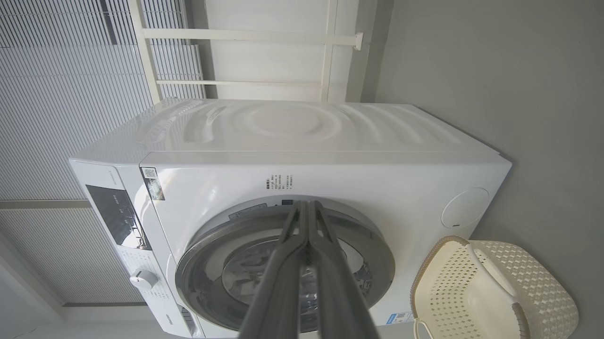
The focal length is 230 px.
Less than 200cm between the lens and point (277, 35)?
Yes
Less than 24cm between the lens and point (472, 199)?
No
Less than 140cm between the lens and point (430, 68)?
Yes
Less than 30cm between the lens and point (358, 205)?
No
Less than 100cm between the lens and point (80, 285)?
No
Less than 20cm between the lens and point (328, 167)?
No
